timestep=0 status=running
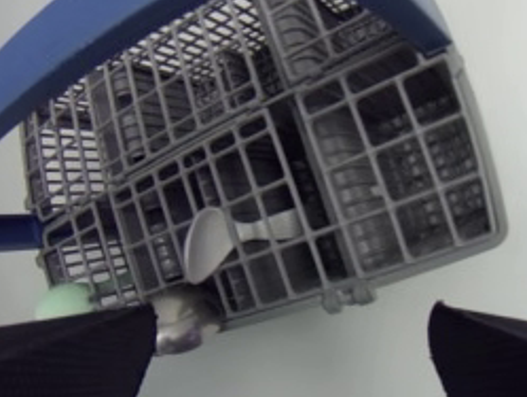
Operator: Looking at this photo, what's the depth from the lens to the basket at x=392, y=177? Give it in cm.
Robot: 15.6 centimetres
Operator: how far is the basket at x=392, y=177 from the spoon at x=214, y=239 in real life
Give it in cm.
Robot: 7.2 centimetres
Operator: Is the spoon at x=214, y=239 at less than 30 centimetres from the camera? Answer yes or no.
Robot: Yes
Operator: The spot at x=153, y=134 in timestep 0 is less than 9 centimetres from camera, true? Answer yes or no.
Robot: No
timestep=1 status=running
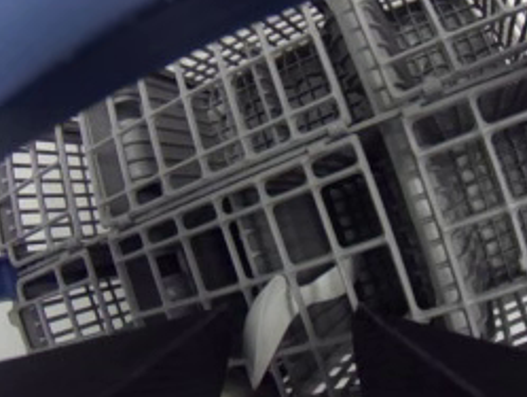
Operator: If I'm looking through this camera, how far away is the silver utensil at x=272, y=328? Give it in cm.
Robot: 12.0 centimetres
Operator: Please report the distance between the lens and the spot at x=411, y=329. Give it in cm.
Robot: 8.1 centimetres
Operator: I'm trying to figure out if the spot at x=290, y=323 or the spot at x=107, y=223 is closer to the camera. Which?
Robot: The spot at x=290, y=323
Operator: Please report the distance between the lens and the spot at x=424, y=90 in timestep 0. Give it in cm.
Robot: 14.9 centimetres
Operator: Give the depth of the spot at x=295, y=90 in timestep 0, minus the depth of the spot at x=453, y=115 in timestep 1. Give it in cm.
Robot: 5.3 centimetres
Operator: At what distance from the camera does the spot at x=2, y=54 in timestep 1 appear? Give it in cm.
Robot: 3.4 centimetres
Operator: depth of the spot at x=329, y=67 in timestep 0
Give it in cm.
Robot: 16.0 centimetres
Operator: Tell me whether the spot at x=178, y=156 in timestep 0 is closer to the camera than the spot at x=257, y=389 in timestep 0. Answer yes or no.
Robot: Yes
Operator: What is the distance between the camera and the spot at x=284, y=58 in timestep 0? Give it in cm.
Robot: 16.8 centimetres
